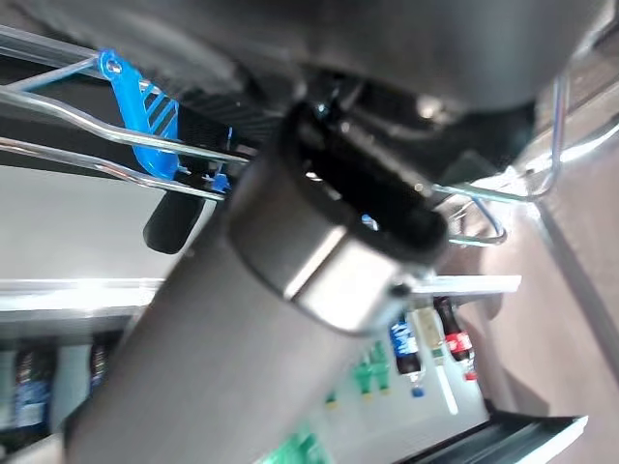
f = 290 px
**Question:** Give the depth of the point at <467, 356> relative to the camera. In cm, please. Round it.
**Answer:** 74 cm, roughly.

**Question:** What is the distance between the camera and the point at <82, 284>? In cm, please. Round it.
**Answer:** It's about 38 cm away.

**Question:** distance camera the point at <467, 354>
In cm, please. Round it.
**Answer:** I'd say 74 cm.

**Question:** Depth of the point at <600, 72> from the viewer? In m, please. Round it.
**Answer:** Roughly 0.73 m from the viewpoint.

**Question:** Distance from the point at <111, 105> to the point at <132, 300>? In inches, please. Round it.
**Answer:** Estimated: 14 in.

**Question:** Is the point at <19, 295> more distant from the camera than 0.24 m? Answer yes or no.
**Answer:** Yes

